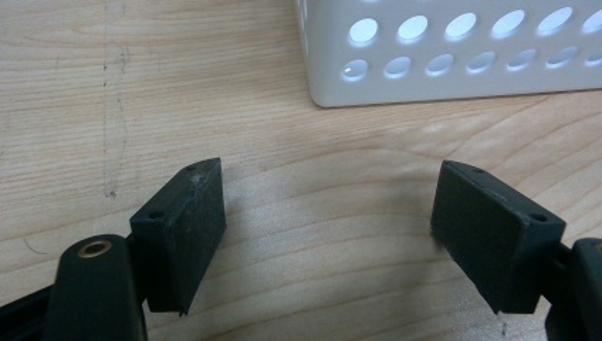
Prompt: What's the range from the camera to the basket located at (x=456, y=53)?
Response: Looks like 11.3 cm.

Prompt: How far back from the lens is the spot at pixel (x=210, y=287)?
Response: I'd say 10.0 cm.

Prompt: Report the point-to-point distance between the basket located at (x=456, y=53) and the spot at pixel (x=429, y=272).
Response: Best guess: 7.9 cm.

